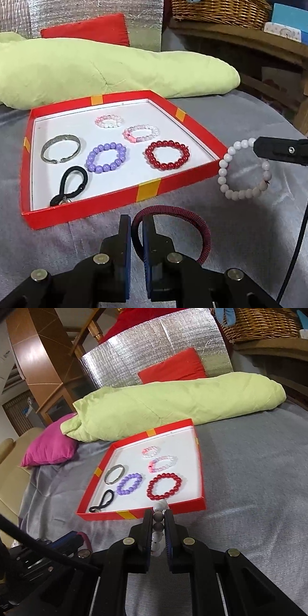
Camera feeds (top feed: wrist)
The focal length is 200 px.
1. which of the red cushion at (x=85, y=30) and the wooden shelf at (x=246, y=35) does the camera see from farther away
The red cushion.
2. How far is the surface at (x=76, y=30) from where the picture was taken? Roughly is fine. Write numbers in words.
Seventy-five centimetres.
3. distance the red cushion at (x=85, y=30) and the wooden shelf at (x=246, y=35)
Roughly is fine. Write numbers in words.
Sixty-nine centimetres.
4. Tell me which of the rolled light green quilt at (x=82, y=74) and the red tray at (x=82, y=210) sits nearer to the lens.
The red tray.
